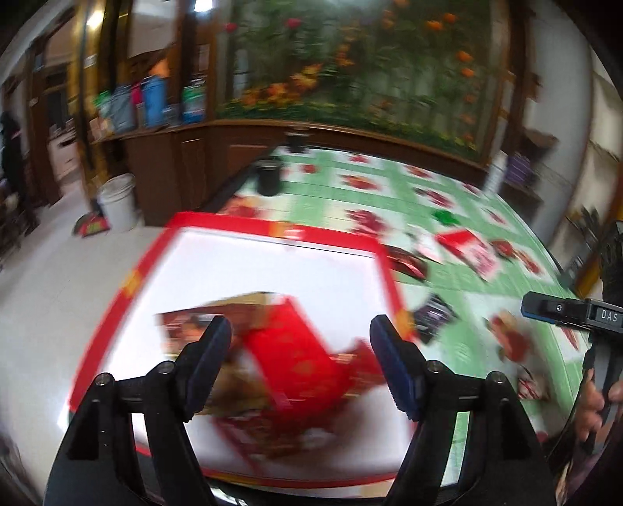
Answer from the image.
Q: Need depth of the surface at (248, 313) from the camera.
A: Estimated at 15.1 centimetres.
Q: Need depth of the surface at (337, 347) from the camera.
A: Estimated at 19.1 centimetres.
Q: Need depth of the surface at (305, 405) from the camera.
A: Estimated at 12.5 centimetres.
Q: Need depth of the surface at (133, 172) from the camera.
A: Estimated at 127.2 centimetres.
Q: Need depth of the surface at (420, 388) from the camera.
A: Estimated at 6.2 centimetres.
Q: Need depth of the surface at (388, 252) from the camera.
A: Estimated at 30.0 centimetres.
